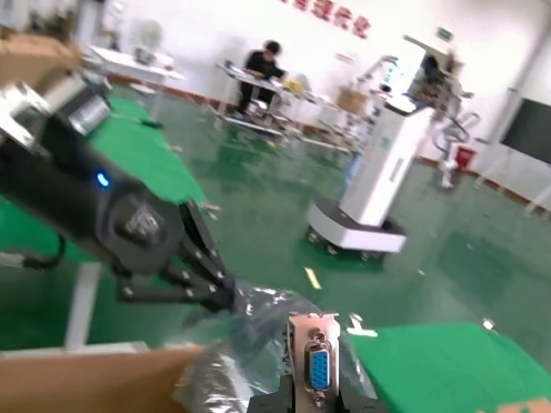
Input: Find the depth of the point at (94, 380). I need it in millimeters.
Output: 488 mm from the camera.
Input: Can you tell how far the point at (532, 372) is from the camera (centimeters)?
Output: About 111.0 cm from the camera.
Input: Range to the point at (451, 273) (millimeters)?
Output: 3697 mm from the camera.
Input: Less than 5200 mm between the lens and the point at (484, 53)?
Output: nope
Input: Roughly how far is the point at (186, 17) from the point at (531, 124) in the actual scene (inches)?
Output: Estimated: 217.5 in.
